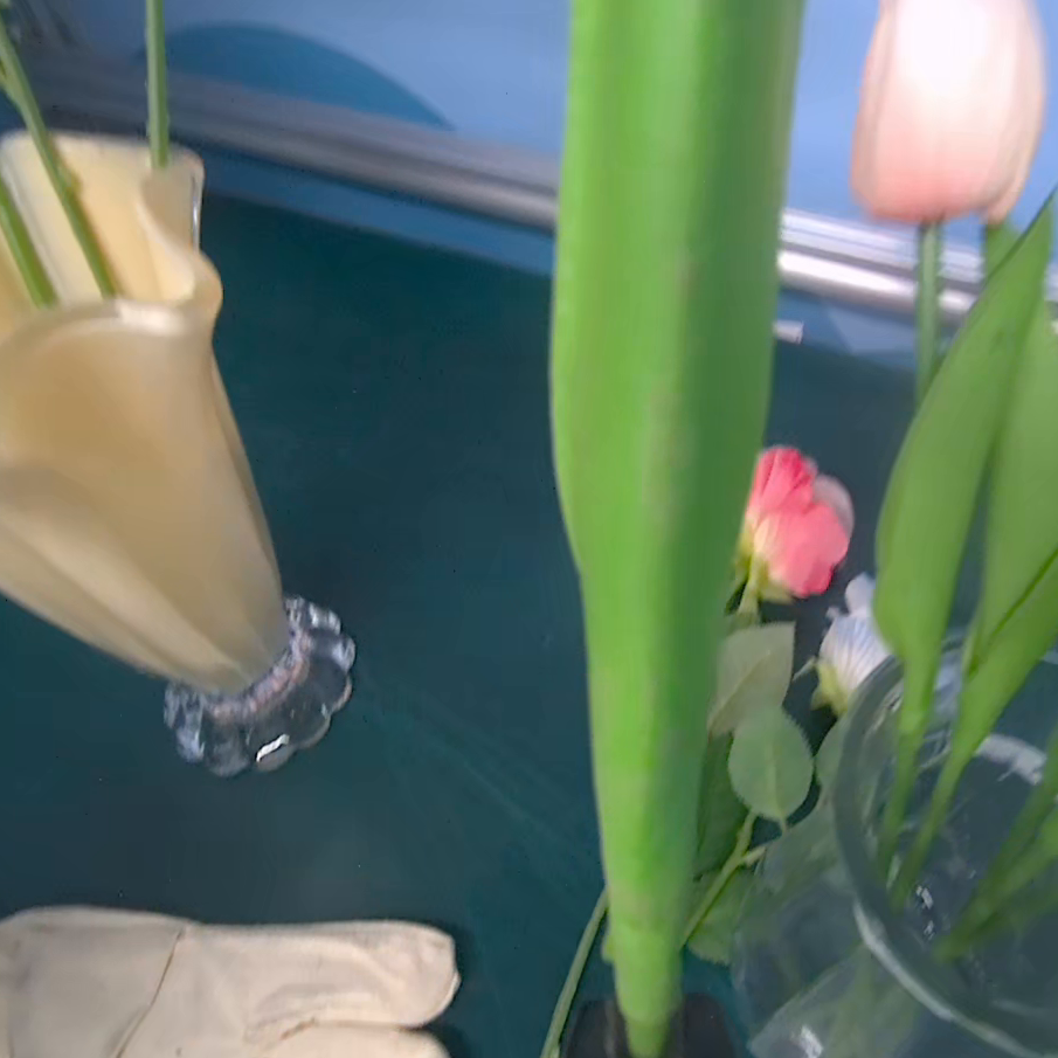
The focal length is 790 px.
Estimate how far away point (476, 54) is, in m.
0.519
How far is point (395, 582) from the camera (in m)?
0.444
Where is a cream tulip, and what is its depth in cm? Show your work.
Location: (953, 73)
Opposite edges: (863, 83), (1044, 83)
Span in pixels = 1044 - 863 = 181 px
True span ~ 3.2 cm
Distance = focal length * true span / span in pixels = 790 * 3.2 / 181 = 14.0 cm
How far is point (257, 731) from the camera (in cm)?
37.9
